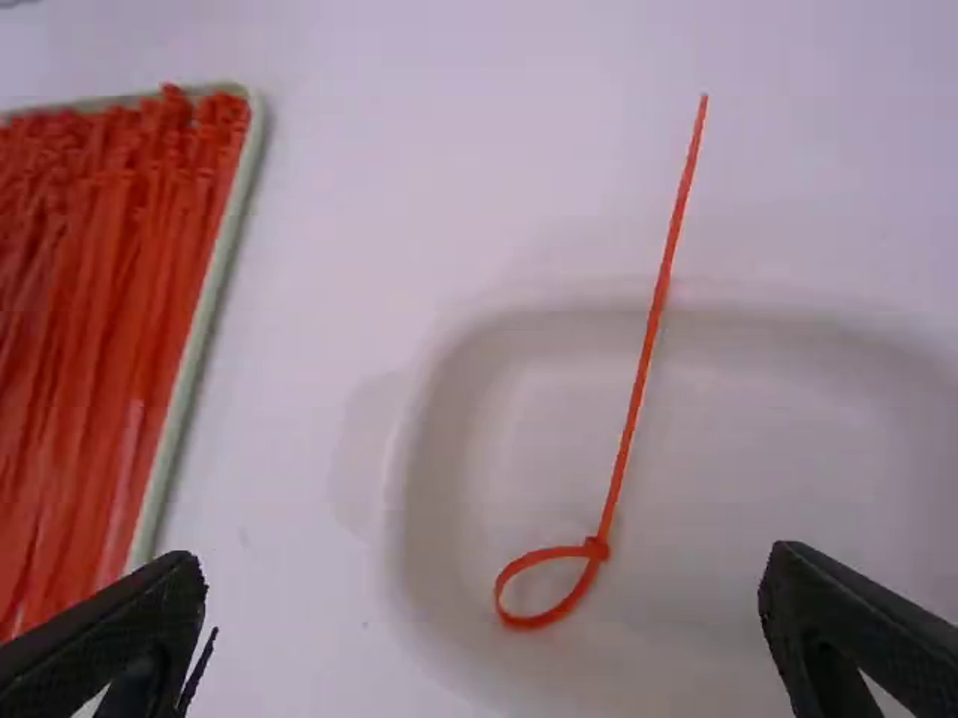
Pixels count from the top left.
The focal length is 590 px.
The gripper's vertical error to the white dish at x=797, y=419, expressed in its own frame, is 36 millimeters down.
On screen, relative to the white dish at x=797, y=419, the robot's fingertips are lower.
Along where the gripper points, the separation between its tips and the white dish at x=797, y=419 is 111 millimeters.
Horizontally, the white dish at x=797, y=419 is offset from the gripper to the right.
